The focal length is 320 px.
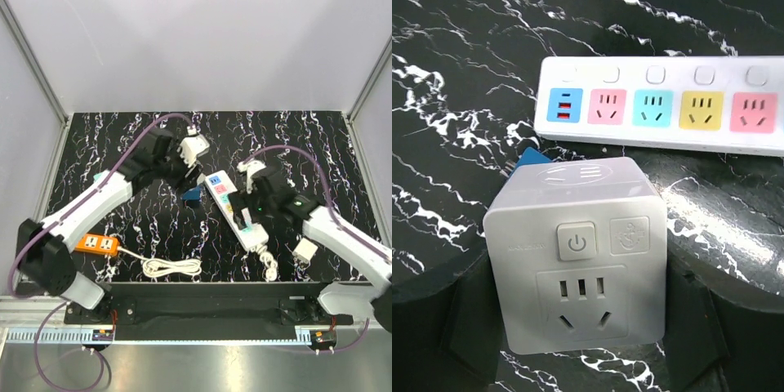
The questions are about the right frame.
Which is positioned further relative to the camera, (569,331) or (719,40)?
(719,40)

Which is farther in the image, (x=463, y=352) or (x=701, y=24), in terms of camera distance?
(x=701, y=24)

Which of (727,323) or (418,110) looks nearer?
(727,323)

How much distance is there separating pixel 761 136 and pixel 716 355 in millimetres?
264

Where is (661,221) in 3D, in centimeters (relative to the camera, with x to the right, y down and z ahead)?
(2.3, 0.8, 10.1)

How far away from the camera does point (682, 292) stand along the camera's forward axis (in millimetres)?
102

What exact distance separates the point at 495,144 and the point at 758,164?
27.8 cm

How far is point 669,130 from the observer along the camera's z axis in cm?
30.1

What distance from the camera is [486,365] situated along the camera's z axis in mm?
103

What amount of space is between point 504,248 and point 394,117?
0.346 meters

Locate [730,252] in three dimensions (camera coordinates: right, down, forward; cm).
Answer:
(14.4, 5.8, 32.0)

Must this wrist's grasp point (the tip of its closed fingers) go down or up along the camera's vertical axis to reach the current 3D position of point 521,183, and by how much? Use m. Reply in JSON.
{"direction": "up", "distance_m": 0.026}

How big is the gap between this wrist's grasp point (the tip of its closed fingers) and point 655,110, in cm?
19.7

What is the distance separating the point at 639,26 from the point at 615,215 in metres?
0.308

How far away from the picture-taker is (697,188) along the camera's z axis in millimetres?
326

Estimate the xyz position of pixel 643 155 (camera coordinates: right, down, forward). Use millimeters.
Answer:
(58, -42, 333)

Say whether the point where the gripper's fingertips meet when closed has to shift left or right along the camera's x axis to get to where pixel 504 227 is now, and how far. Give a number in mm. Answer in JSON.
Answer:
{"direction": "left", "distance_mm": 25}

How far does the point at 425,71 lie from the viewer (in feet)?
1.192

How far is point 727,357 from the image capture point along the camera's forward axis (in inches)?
2.81

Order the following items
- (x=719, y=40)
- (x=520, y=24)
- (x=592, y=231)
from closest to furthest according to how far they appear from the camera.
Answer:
1. (x=592, y=231)
2. (x=719, y=40)
3. (x=520, y=24)

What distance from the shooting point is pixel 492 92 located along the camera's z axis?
1.161 feet

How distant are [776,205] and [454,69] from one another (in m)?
0.376

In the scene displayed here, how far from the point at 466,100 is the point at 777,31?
1.107ft

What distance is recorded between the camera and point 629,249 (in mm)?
103

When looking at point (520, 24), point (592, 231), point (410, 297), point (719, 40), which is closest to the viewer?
point (410, 297)

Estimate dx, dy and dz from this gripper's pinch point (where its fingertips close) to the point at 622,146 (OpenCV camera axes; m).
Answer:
(0.038, -0.073, 0.187)

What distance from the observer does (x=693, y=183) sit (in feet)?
1.072
